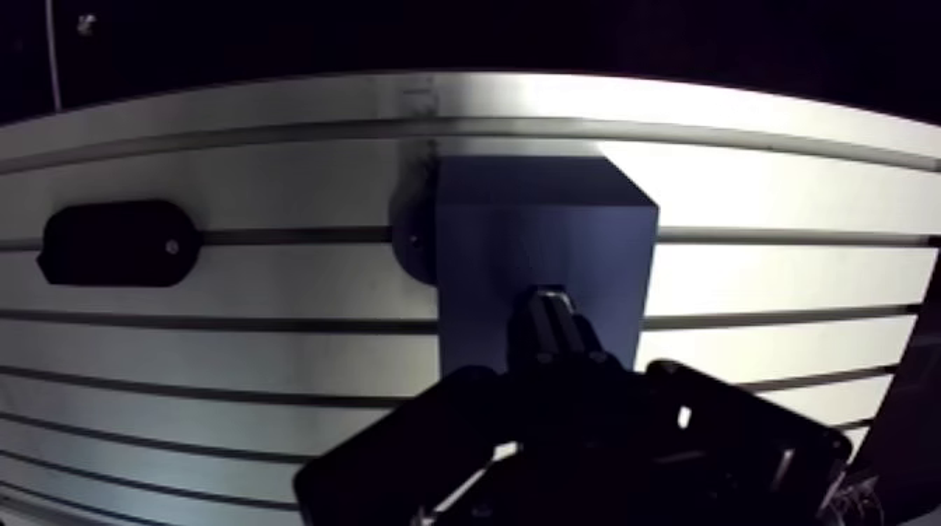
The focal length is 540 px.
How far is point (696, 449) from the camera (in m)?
0.092
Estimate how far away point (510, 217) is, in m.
0.170
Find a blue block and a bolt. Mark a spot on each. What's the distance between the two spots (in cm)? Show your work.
Blue block: at (490, 230), depth: about 17.1 cm
Bolt: at (546, 314), depth: about 16.3 cm
Gap across the image: about 3.1 cm
Depth gap = 17.1 - 16.3 = 0.8 cm
Total distance = sqrt(gap across the image^2 + depth gap^2) = sqrt(3.1^2 + 0.8^2) = 3.2 cm
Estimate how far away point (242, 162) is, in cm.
23.3
